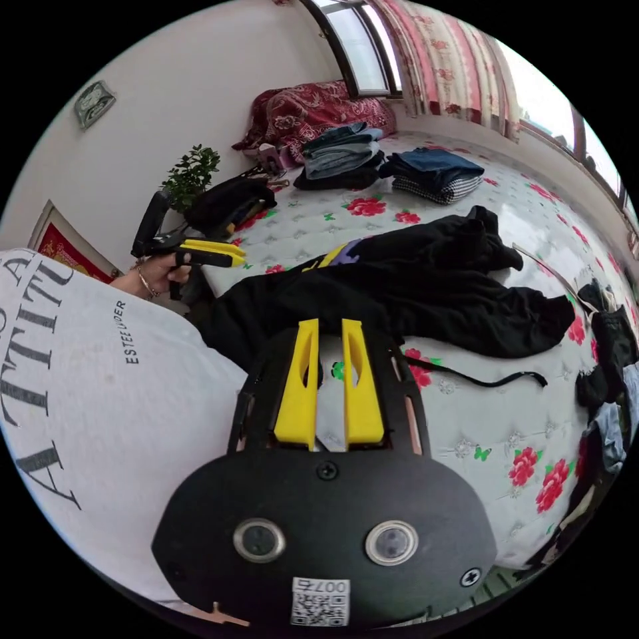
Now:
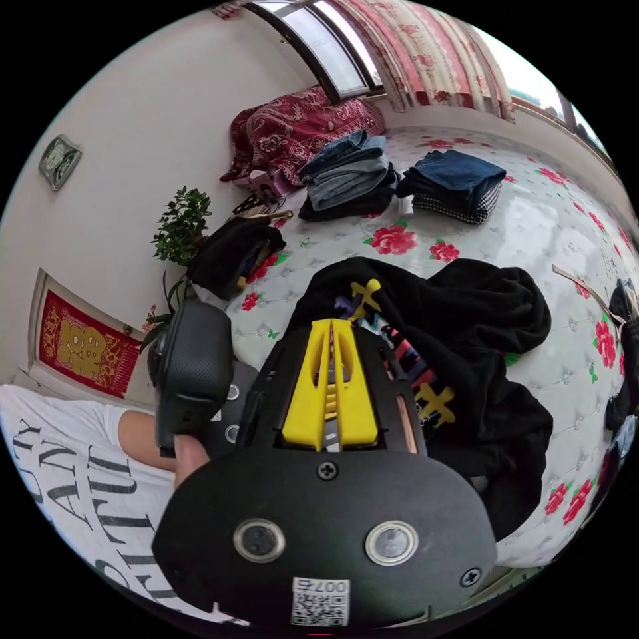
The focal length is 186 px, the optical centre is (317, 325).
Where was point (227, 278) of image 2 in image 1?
[219, 221]
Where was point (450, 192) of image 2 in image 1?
[422, 173]
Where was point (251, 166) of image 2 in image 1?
[263, 139]
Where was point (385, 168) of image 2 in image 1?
[372, 151]
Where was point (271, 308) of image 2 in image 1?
[251, 249]
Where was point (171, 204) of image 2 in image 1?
[185, 157]
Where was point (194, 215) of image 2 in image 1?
[202, 170]
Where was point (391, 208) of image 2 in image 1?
[373, 186]
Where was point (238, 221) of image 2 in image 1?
[240, 179]
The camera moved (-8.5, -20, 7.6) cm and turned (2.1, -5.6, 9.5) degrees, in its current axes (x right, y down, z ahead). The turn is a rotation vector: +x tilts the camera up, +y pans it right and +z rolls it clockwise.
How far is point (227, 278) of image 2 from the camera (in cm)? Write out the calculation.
Match in image 1: (219, 221)
Lens distortion: too large to triangulate
Depth: about 77.8 cm
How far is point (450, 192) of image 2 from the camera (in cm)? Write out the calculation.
Match in image 1: (422, 173)
Lens distortion: too large to triangulate
Depth: about 43.0 cm
